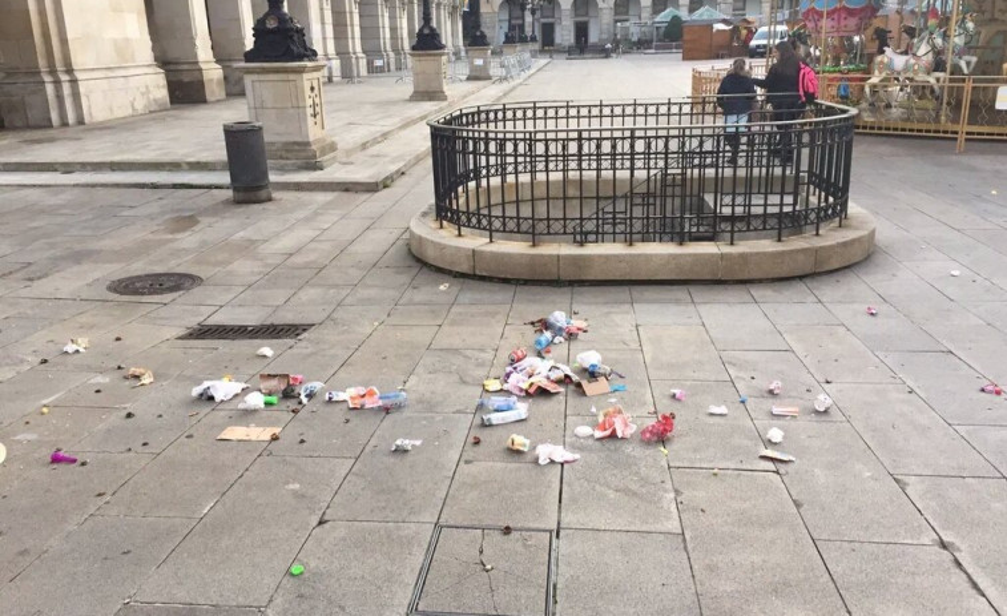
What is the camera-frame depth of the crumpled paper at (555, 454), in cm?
420.3
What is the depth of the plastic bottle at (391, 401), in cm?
488.7
